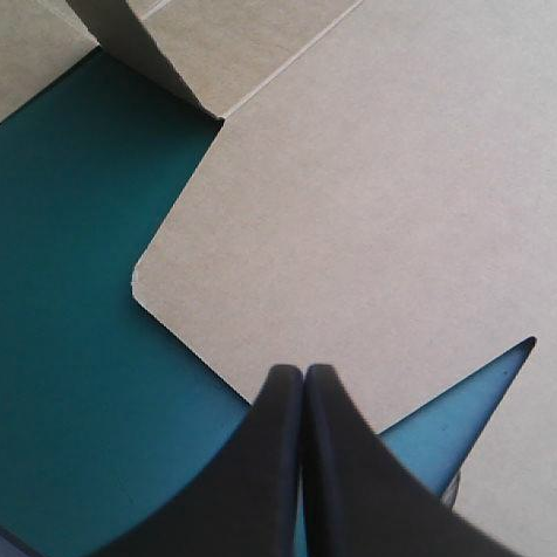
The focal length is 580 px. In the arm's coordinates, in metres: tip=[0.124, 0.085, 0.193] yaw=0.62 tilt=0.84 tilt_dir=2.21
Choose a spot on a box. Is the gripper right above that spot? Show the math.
Box: at (451, 177)
Spot straight below the gripper: (302, 474)
Gap right in the image ≈ 0.071 m
Gap up in the image ≈ 0.137 m
Image right, in the arm's axes = (cos(yaw), sin(yaw)) = (cos(0.62), sin(0.62)) = (0.814, 0.581)
Image up, in the arm's axes = (-sin(yaw), cos(yaw)) = (-0.581, 0.814)
Move = gap right × image right + gap up × image up = 0.071 × (0.814, 0.581) + 0.137 × (-0.581, 0.814) = (-0.022, 0.153) m
New position = tip + move = (0.124, 0.085) + (-0.022, 0.153) = (0.102, 0.238) m
Length of the move = √((-0.022)² + 0.153²) = 0.155 m
Lined up (within 0.02 m)? 0.155 ≥ 0.02, so no
